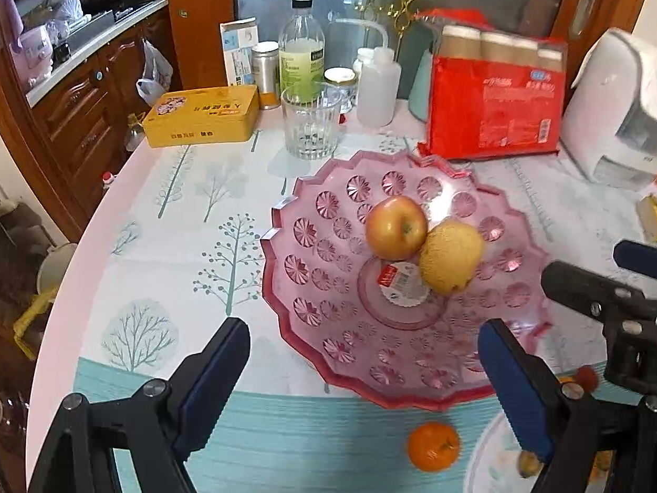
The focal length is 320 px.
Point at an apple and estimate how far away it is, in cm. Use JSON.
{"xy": [395, 227], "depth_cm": 30.9}
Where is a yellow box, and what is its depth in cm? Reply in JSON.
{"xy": [199, 115], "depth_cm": 42.0}
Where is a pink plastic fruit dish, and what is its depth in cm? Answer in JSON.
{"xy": [395, 355], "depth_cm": 26.8}
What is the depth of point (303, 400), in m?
0.26
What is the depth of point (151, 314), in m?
0.28
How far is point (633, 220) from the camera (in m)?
0.46
